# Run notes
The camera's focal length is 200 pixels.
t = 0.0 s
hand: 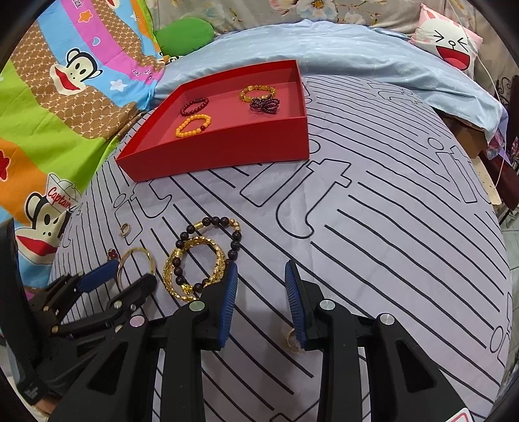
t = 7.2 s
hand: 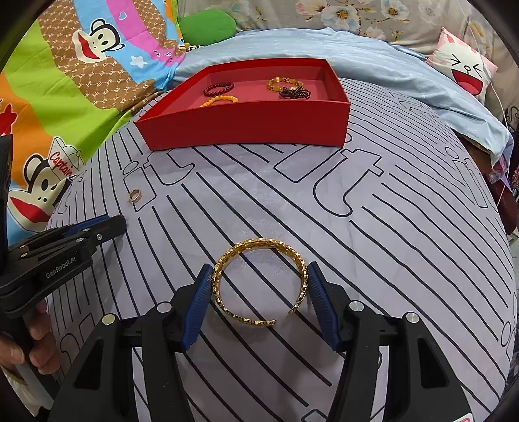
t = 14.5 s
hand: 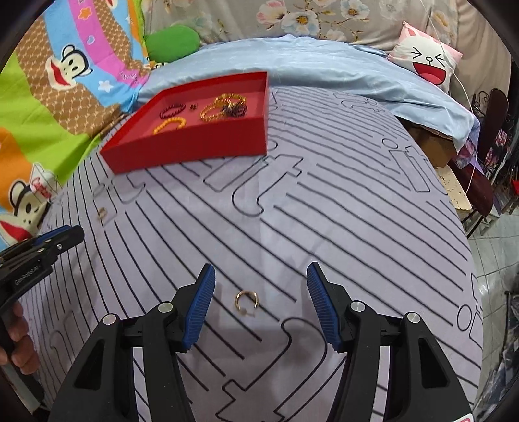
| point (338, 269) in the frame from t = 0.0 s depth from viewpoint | 0.135 m. |
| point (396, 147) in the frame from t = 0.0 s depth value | 0.180 m. |
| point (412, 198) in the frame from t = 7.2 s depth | 0.142 m. |
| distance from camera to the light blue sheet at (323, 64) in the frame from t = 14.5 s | 0.432 m. |
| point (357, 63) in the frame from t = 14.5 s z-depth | 0.488 m. |
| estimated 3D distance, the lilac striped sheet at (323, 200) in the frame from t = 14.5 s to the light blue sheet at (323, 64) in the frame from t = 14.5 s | 0.510 m. |
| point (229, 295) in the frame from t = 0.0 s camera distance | 0.096 m. |
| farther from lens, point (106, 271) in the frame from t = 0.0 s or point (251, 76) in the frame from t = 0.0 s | Point (251, 76) in the frame from t = 0.0 s. |
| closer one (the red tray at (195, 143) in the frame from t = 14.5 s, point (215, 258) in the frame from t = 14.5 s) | Point (215, 258) in the frame from t = 14.5 s. |
